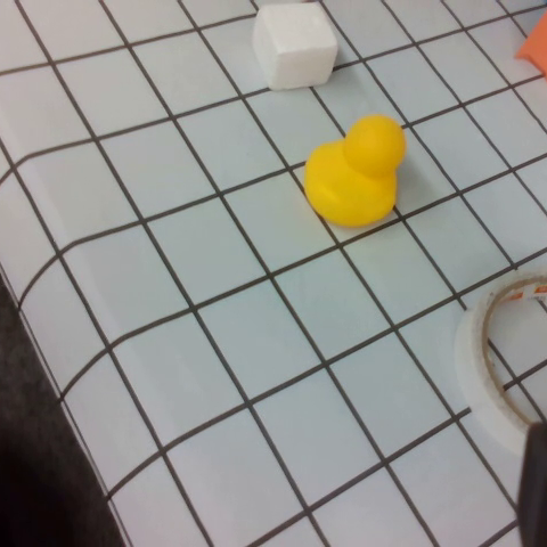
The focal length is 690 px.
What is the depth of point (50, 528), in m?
1.020
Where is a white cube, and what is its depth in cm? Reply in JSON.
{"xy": [294, 47], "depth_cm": 35.5}
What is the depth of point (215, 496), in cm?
26.9
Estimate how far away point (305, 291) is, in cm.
31.9
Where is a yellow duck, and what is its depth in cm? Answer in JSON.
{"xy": [357, 176], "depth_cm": 32.6}
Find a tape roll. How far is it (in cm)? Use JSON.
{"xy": [541, 291], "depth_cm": 33.7}
